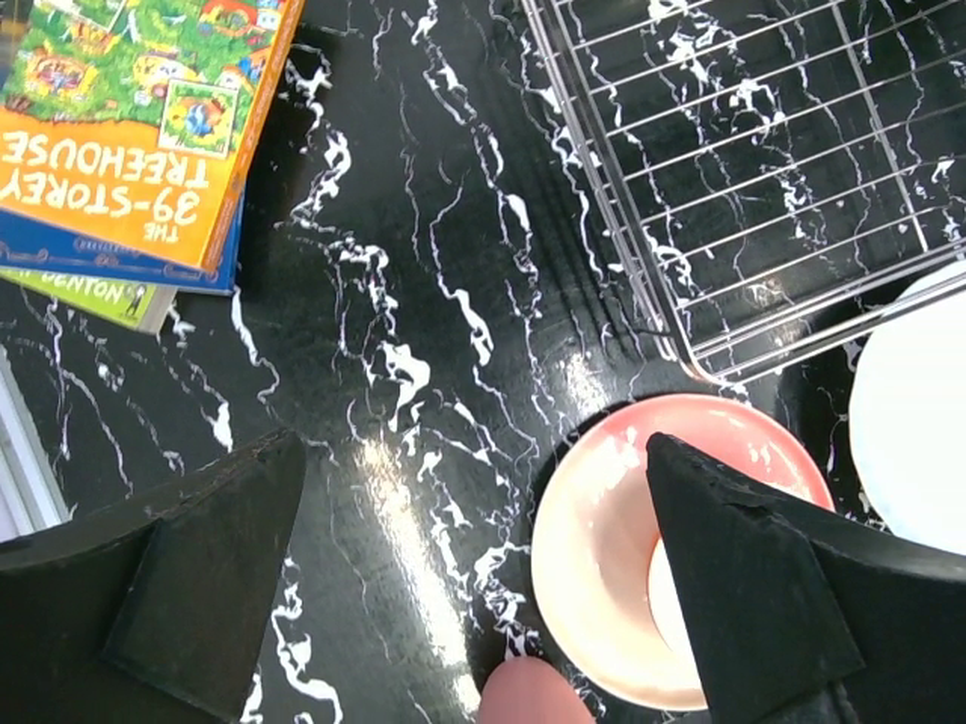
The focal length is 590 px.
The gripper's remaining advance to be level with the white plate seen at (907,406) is 6 inches.
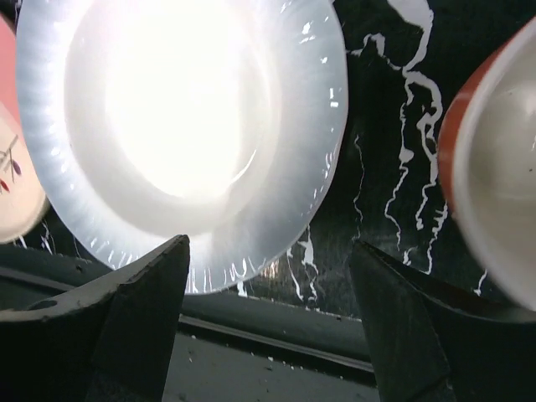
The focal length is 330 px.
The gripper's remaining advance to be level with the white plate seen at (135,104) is 4 inches.
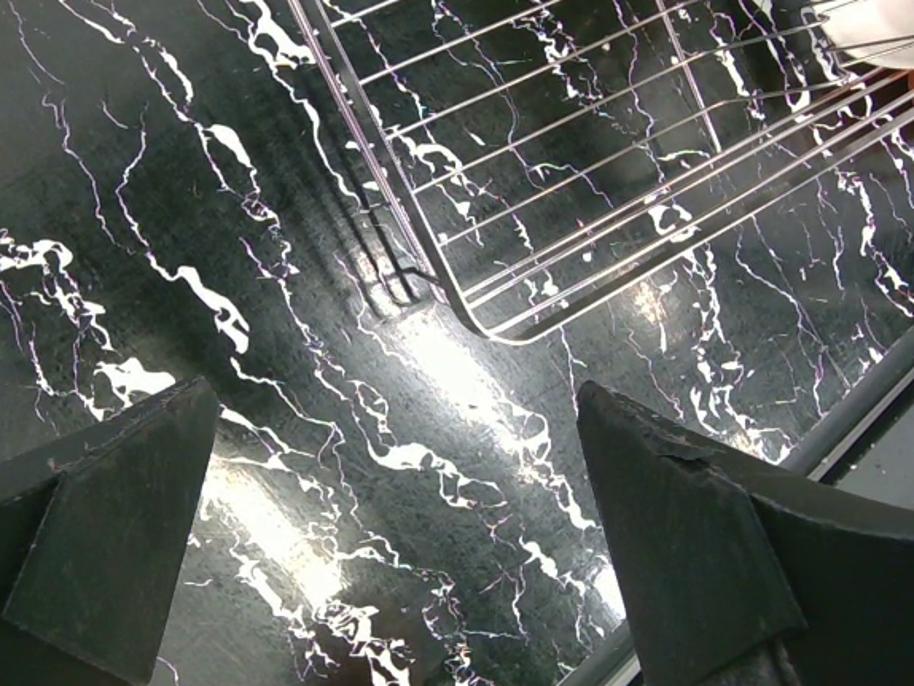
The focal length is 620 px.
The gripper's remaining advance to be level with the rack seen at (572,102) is 10 inches.
